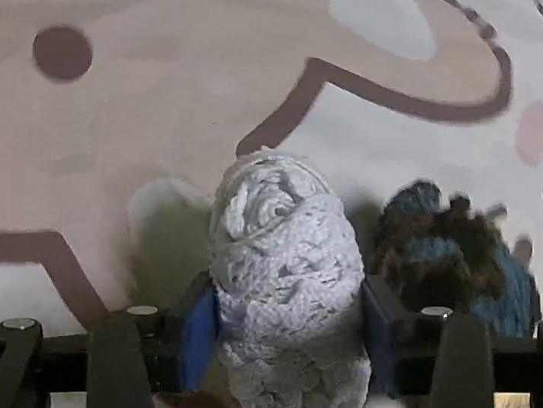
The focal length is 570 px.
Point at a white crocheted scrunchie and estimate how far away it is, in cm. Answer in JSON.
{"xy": [285, 284], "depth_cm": 12.7}
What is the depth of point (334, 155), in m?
0.25
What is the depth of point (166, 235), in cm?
19.6
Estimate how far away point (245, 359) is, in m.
0.13
